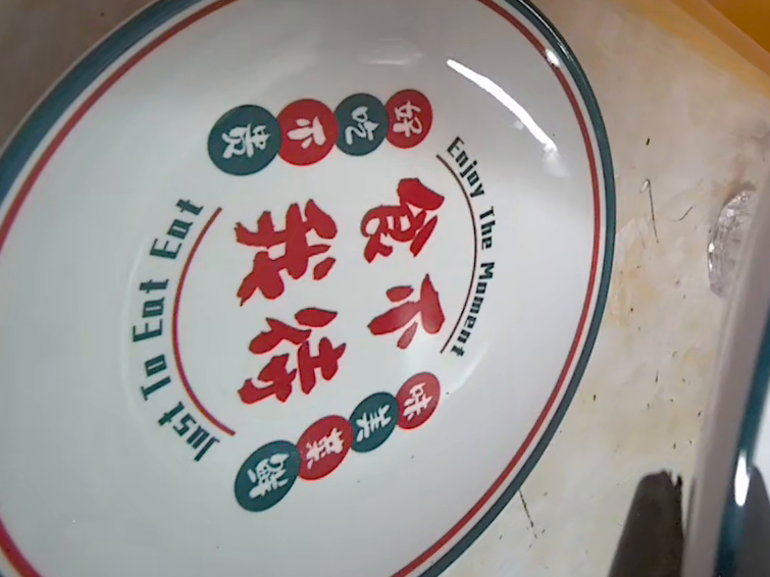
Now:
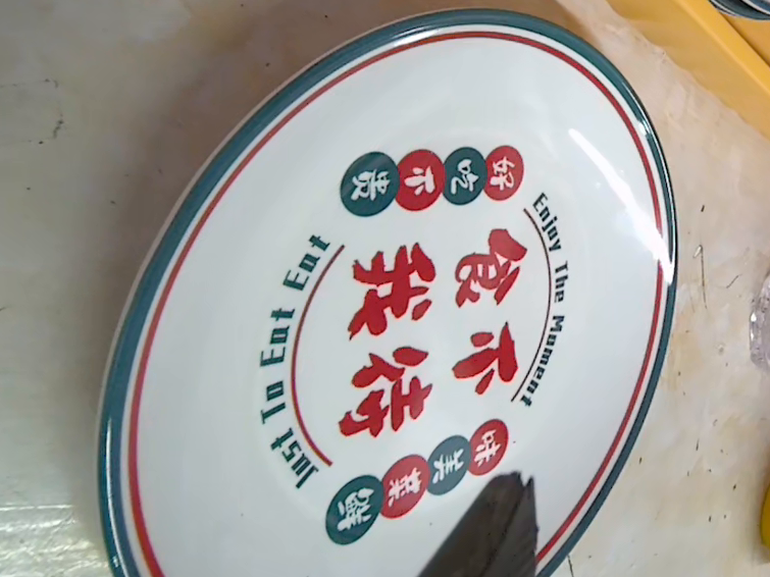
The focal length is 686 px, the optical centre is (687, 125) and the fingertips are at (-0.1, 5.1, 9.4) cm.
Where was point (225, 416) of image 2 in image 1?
[96, 396]
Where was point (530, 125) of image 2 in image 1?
[435, 66]
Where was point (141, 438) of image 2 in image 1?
out of view
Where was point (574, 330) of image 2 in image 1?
[507, 276]
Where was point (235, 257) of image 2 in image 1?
[82, 229]
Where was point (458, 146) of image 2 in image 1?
[350, 93]
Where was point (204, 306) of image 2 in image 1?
[50, 284]
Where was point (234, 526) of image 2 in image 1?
[120, 507]
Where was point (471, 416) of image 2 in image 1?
[395, 371]
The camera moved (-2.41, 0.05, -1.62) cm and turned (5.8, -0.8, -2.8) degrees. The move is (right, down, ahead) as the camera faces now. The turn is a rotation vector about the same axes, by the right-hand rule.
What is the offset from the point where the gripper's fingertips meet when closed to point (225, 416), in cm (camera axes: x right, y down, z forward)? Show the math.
Same point in image 1: (96, 396)
Lens distortion: small
Corrected for the turn = (96, 396) rotated by (-5.8, 0.8, 2.8) degrees = (72, 445)
Disparity in x = 72 - 225 = -153 px
Pixels from centre = 72 - 687 = -615 px
Depth = (focal length · move right - pixels from centre · move ahead) / disparity = (686 · (-2.41) - (-615) · (-1.62)) / (-153) = (-1653.26 - 996.3) / (-153) = -2649.56 / (-153) = 17.3 cm
Right of the camera ≈ -11.7 cm
Down from the camera ≈ 6.9 cm
Offset = (right, down, depth) - fingertips = (-11.7, 6.9, 17.3) - (-0.1, 5.1, 9.4) = (-11.6, 1.8, 7.9) cm
Between the fingers? no
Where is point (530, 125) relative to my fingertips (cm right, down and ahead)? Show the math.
Same point in image 1: (435, 66)
Lens distortion: small
Corrected for the turn = (435, 66) rotated by (-5.8, 0.8, 2.8) degrees = (448, 124)
Disparity in x = 448 - 530 = -82 px
Pixels from centre = 448 - 687 = -239 px
Depth = (focal length · move right - pixels from centre · move ahead) / disparity = (686 · (-2.41) - (-239) · (-1.62)) / (-82) = (-1653.26 - 387.18) / (-82) = -2040.44 / (-82) = 24.9 cm
Right of the camera = (x - centre x) · depth / focal length = (530 - 687) · 24.9 / 686 = -5.7 cm
Down from the camera = (y - centre y) · depth / focal length = (125 - 125) · 24.9 / 686 = 0.0 cm
Offset = (right, down, depth) - fingertips = (-5.7, 0.0, 24.9) - (-0.1, 5.1, 9.4) = (-5.6, -5.1, 15.5) cm
Between the fingers? no
